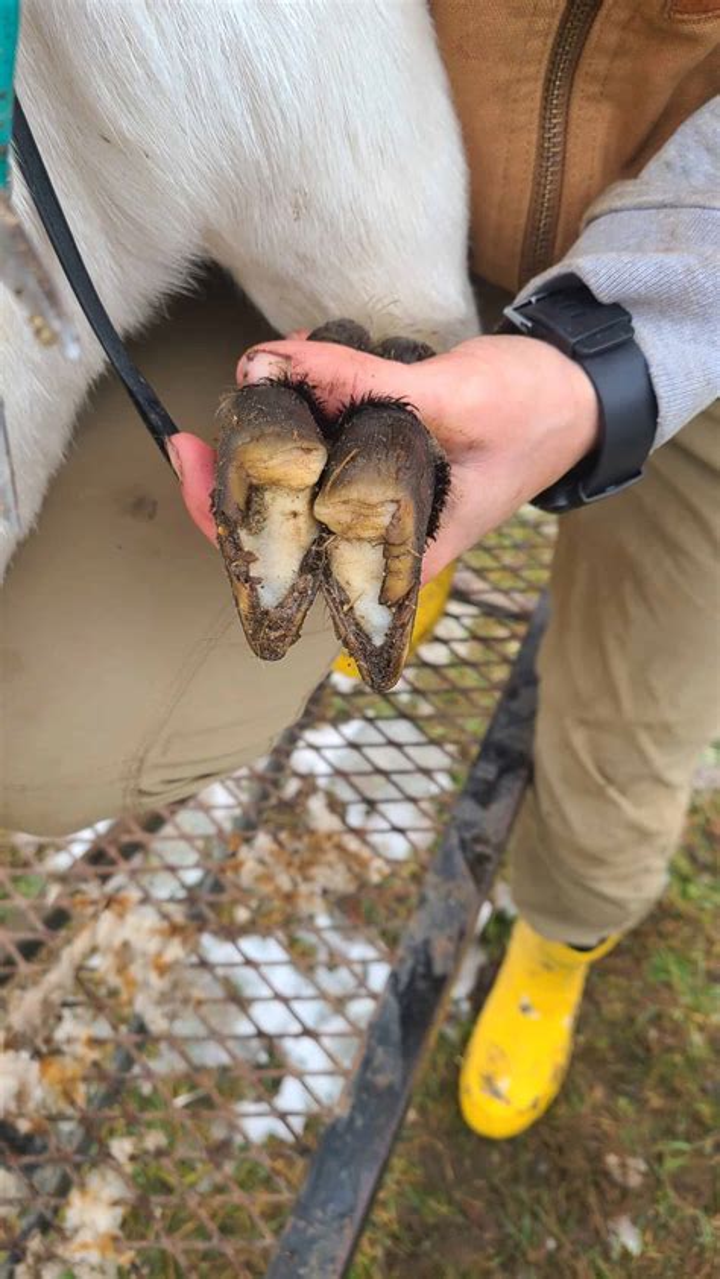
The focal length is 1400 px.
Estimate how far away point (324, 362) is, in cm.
55.0
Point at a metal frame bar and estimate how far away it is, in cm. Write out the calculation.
Position in the image: (416, 988)
Opposite edges: (307, 1275), (544, 600)
Size in pixels = sqrt((544 - 307)^2 + (1275 - 600)^2) = 715 px
Physical size: about 46.1 cm
Depth = focal length * physical size / size in pixels = 1400 * 46.1 / 715 = 90.3 cm
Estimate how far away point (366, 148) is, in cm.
58.6
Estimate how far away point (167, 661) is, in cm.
70.0
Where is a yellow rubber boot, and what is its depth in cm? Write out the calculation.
Position in the image: (524, 1033)
Opposite edges: (488, 1135), (556, 942)
Size in pixels = sqrt((556 - 488)^2 + (1135 - 942)^2) = 205 px
Physical size: about 16.7 cm
Depth = focal length * physical size / size in pixels = 1400 * 16.7 / 205 = 114.0 cm
